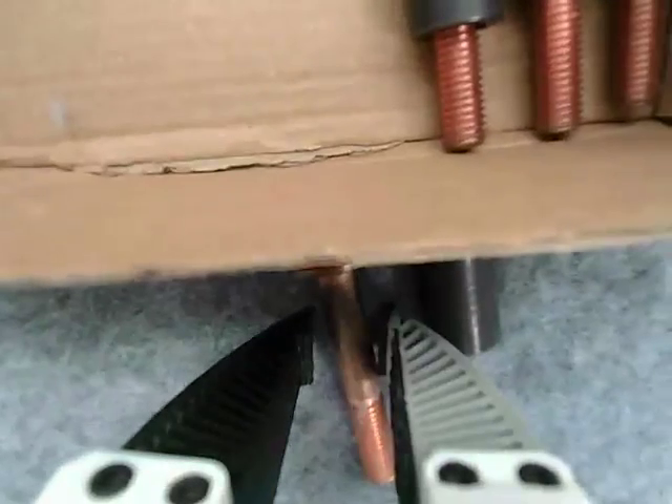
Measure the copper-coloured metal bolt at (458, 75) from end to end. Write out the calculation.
Actual span ≈ 2.3 cm
Endpoints: (454, 26), (465, 150)
Span in the image = √((465 - 454)² + (150 - 26)²) = 124 px
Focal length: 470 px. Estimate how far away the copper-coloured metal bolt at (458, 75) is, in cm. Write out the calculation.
Distance from the camera = focal length · actual span / span in the image = 470 · 2.3 / 124 = 8.7 cm
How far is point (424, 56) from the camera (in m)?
0.094
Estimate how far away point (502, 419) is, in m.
0.085
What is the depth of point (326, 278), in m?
0.104
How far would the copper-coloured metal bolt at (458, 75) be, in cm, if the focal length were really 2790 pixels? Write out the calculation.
Distance from the camera = focal length · actual span / span in the image = 2790 · 2.3 / 124 = 51.7 cm
